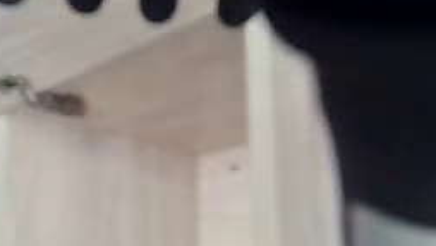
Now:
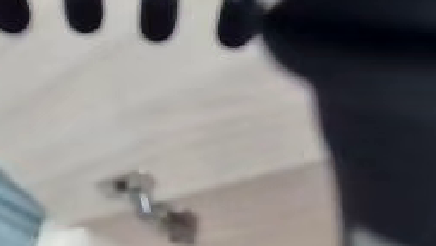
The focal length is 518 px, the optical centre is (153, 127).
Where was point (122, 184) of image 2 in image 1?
[8, 83]
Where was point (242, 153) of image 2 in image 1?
[71, 55]
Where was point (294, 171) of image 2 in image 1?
[113, 61]
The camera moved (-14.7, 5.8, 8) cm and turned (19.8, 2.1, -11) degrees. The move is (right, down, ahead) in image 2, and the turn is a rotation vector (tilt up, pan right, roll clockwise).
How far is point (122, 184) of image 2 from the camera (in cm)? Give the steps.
Match in image 1: (8, 83)
Lens distortion: small
Corrected for the turn = (8, 83) rotated by (-19.8, -2.1, 11) degrees = (-22, 234)
Shift in x = -22 - 122 = -144 px
Pixels from centre = -22 - 153 = -175 px
Depth = (focal length · move right - pixels from centre · move ahead) / shift = (518 · (-14.7) - (-175) · 8) / (-144) = (-7614.6 - (-1400)) / (-144) = -6214.6 / (-144) = 43.2 cm
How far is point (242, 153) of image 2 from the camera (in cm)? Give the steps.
Match in image 1: (71, 55)
Lens distortion: small
Corrected for the turn = (71, 55) rotated by (-19.8, -2.1, 11) degrees = (49, 218)
Shift in x = 49 - 242 = -193 px
Pixels from centre = 49 - 153 = -104 px
Depth = (focal length · move right - pixels from centre · move ahead) / shift = (518 · (-14.7) - (-104) · 8) / (-193) = (-7614.6 - (-832)) / (-193) = -6782.6 / (-193) = 35.1 cm
